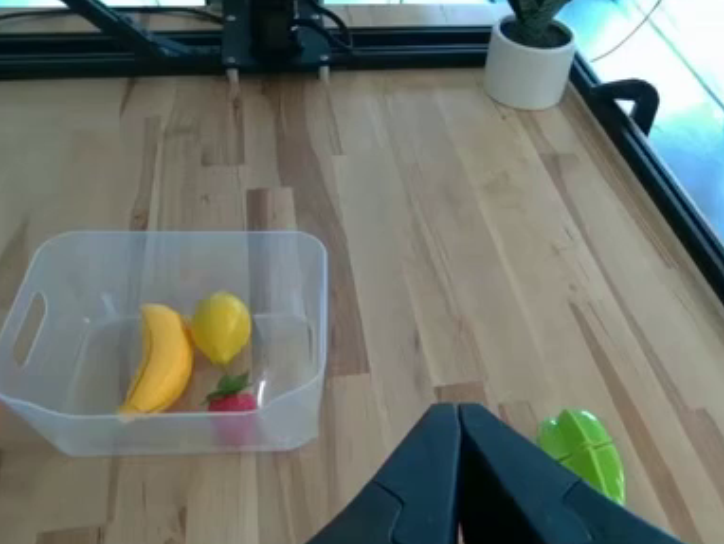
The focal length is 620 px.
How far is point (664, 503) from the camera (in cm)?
42.0
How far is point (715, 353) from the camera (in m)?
0.508
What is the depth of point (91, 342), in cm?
46.2
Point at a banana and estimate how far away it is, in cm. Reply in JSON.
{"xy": [167, 362], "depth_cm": 42.5}
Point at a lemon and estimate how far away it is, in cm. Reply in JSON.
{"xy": [222, 325], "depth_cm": 44.2}
